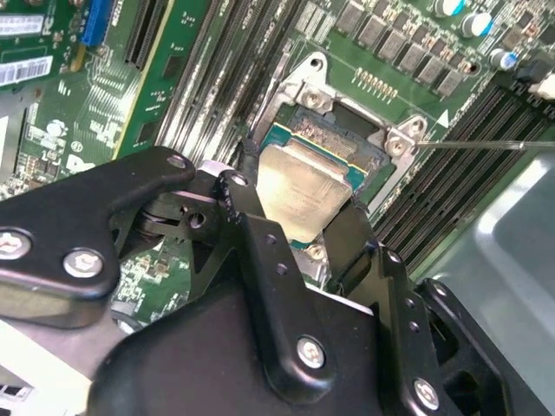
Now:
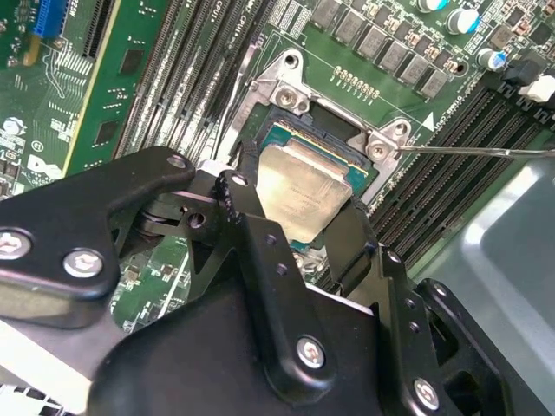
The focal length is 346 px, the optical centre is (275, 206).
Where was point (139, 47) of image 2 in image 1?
[179, 53]
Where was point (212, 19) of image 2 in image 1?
[243, 26]
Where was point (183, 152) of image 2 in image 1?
[213, 150]
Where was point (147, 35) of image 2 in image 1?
[186, 42]
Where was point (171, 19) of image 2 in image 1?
[206, 26]
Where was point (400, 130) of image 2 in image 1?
[416, 127]
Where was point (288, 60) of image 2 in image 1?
[313, 63]
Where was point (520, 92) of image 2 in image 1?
[530, 90]
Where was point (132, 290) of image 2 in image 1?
[160, 283]
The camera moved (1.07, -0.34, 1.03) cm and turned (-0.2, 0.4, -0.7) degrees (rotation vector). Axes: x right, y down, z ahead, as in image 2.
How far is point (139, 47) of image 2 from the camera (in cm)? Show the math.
Match in image 1: (179, 53)
Lens distortion: small
With the camera's turn undone = (179, 53) rotated by (0.2, -0.4, 0.7) degrees = (178, 50)
Parallax in x = 178 − 139 = 39 px
Pixels from centre = 178 − 275 = -97 px
Depth = (focal length × move right − pixels from centre × move ahead) / parallax = (346 × 1.07 − (-97) × 1.03) / 39 = (370.22 − (-99.91)) / 39 = 470.13 / 39 = 12.1 cm
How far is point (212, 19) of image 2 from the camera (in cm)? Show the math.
Match in image 1: (243, 26)
Lens distortion: small
With the camera's turn undone = (243, 26) rotated by (0.2, -0.4, 0.7) degrees = (243, 24)
Parallax in x = 243 − 212 = 31 px
Pixels from centre = 243 − 275 = -32 px
Depth = (focal length × move right − pixels from centre × move ahead) / parallax = (346 × 1.07 − (-32) × 1.03) / 31 = (370.22 − (-32.96)) / 31 = 403.18 / 31 = 13.0 cm
